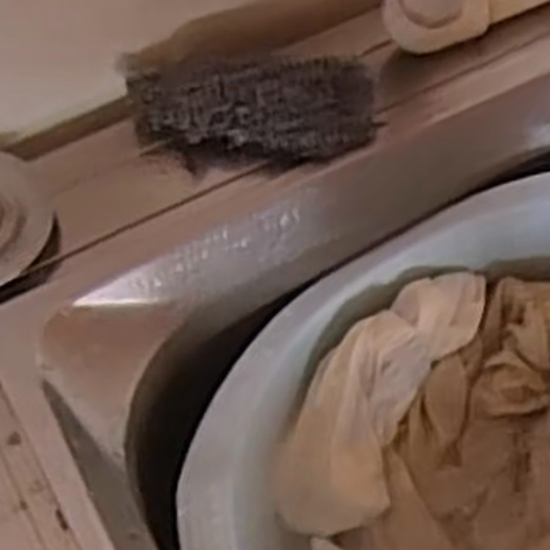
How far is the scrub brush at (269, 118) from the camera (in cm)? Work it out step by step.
Edges: (134, 127), (375, 101)
Actual size across the view ≈ 12.4 cm
Apparent size = √((375 − 134)² + (127 − 101)²) = 242 px
Focal length ≈ 1090 px
Distance = focal length × actual size / apparent size = 1090 × 12.4 / 242 = 55.9 cm
